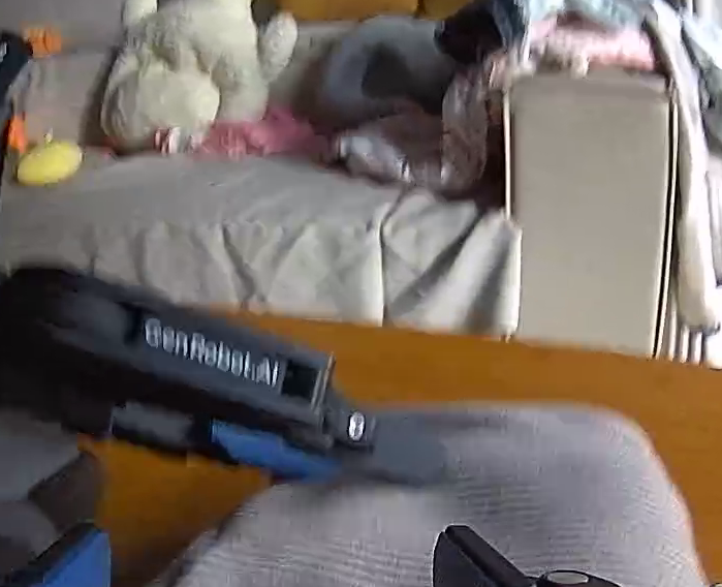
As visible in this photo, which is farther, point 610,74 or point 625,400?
point 610,74

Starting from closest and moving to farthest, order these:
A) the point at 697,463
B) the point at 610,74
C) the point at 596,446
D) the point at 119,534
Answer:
1. the point at 596,446
2. the point at 119,534
3. the point at 697,463
4. the point at 610,74

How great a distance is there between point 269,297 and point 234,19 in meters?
0.81

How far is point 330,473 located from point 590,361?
0.963 feet

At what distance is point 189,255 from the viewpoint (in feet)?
4.21

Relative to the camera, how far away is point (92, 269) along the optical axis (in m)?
1.38

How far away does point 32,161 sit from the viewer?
161.4cm

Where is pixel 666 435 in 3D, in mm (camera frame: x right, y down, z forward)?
(163, 71, 382)

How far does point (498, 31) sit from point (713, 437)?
31.16 inches

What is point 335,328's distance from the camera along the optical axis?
1.749ft

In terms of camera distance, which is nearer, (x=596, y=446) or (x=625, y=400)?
(x=596, y=446)

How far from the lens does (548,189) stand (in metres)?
1.05

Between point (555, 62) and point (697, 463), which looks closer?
point (697, 463)

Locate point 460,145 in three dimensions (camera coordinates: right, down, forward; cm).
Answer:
(15.3, -22.6, 116.3)

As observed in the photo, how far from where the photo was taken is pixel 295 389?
184mm

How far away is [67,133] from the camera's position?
200.4 cm

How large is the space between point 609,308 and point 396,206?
0.35 metres

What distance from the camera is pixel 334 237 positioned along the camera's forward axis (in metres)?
1.17

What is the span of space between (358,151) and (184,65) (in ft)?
2.21

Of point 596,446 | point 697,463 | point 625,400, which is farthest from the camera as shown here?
point 625,400

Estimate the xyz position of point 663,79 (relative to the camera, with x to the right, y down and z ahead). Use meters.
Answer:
(0.441, -0.313, 1.030)

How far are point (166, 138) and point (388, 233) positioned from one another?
30.87 inches

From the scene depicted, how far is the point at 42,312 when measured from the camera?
161 mm
